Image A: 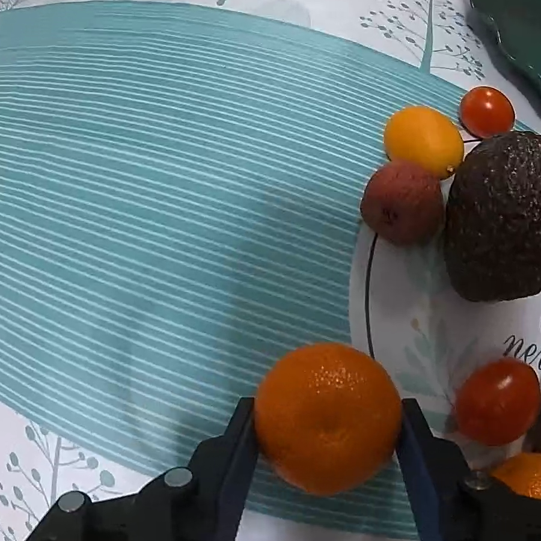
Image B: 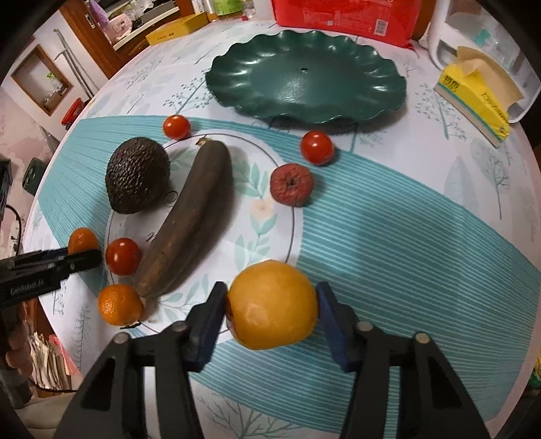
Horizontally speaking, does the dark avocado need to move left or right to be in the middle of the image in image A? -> left
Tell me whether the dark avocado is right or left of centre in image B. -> left
